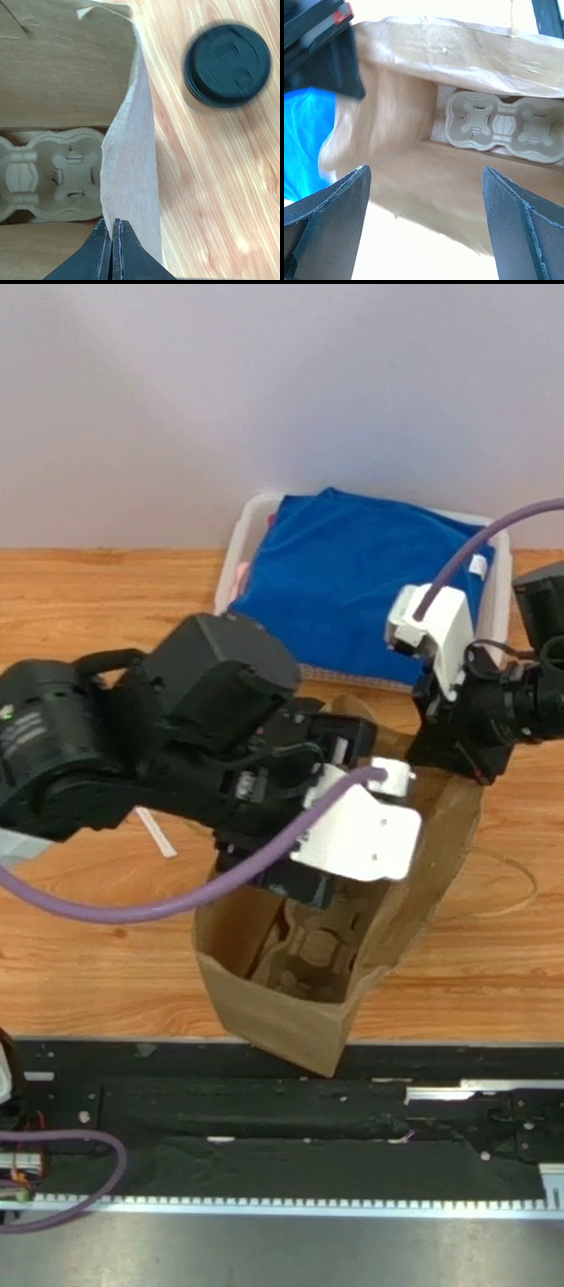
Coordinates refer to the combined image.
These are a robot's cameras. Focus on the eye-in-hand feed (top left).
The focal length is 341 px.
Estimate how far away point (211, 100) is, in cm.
34.1
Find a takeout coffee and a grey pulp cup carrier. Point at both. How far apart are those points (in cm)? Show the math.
Takeout coffee: at (228, 65), depth: about 33.1 cm
Grey pulp cup carrier: at (17, 175), depth: about 40.8 cm
Gap in the image plane: about 25.1 cm
Depth gap = 40.8 - 33.1 = 7.7 cm
Straight-line distance = sqrt(gap in the image plane^2 + depth gap^2) = sqrt(25.1^2 + 7.7^2) = 26.3 cm
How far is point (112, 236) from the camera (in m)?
0.123
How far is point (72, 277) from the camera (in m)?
0.086
